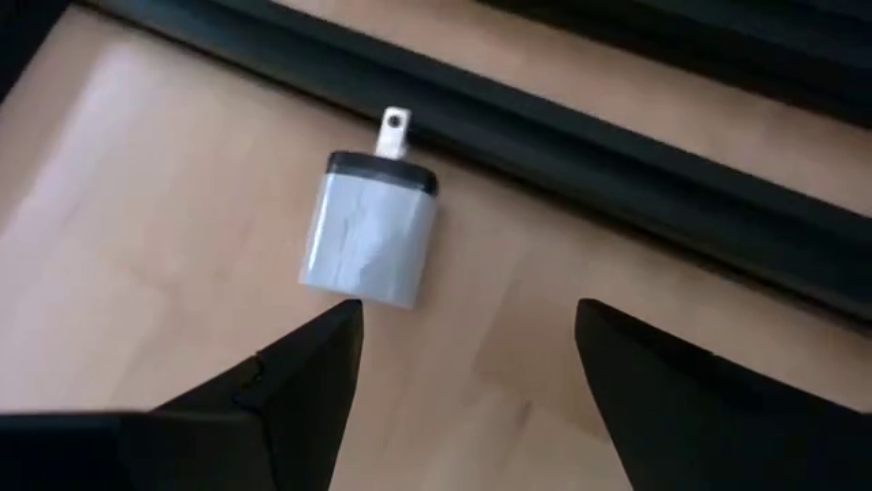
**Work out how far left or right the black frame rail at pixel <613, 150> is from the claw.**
3.7 cm to the right

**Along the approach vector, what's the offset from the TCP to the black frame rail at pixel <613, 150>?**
2.2 cm

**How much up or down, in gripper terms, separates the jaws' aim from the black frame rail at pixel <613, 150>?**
3.7 cm up

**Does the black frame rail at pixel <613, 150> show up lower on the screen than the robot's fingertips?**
no

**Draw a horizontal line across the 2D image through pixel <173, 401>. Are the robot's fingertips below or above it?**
above

